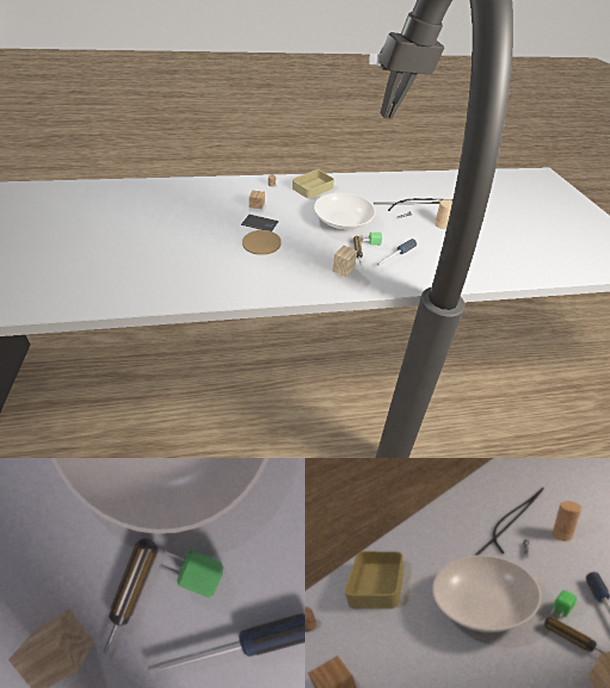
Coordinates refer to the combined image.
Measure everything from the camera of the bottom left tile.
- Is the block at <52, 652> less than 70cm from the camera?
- Yes.
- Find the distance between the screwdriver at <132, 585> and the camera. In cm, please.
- Roughly 40.8cm.
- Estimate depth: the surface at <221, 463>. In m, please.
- Roughly 0.376m.
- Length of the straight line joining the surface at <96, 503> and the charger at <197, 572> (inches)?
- Roughly 3.5in.
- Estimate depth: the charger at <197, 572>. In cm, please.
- Roughly 38.6cm.
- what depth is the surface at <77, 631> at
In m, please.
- Roughly 0.434m.
